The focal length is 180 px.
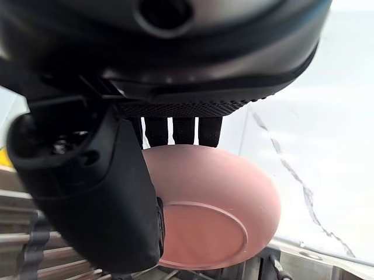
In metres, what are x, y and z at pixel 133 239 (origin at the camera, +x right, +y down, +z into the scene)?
(-0.019, 0.034, 0.063)

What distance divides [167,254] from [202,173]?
0.310ft

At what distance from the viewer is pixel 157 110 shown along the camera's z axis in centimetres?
7.4

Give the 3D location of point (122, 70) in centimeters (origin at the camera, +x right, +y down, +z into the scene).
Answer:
(-1.7, -2.0, 4.7)

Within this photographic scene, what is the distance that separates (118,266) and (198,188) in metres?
0.058

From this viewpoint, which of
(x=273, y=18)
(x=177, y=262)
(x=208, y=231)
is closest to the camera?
(x=273, y=18)

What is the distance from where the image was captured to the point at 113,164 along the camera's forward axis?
2.01 inches

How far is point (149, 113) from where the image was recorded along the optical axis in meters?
0.075

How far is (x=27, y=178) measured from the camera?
0.149 feet

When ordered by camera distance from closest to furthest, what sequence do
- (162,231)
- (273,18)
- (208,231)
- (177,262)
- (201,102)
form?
(273,18) < (201,102) < (162,231) < (208,231) < (177,262)

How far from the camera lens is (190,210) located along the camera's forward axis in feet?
0.371

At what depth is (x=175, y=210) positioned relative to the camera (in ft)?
0.376

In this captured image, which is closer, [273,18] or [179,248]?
[273,18]

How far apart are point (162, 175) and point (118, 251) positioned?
0.055 metres

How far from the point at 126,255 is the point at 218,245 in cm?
8.8

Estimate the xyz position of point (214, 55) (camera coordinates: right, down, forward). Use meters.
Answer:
(0.008, -0.024, 0.047)

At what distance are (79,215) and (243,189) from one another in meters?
0.090

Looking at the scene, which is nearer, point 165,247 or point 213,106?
point 213,106

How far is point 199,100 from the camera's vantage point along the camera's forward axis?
0.062m

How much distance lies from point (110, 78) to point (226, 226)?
0.112 m

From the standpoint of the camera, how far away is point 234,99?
0.063 m

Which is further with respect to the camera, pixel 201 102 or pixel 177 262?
pixel 177 262

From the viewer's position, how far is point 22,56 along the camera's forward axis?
4.2 cm
